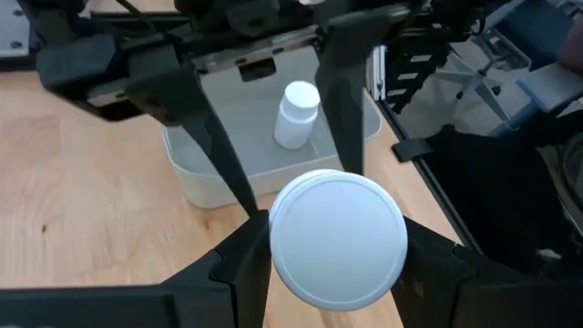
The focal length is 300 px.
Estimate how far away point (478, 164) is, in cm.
65.8
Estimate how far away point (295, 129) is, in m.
0.300
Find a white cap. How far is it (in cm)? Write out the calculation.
Location: (337, 221)
Endpoints: (338, 171), (338, 310)
Span in the image = 310 - 171 = 139 px
True span ≈ 3.6 cm
Depth = focal length · true span / span in the image = 300 · 3.6 / 139 = 7.8 cm
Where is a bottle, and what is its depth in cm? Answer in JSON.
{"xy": [301, 101], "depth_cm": 27.9}
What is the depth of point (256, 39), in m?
0.146
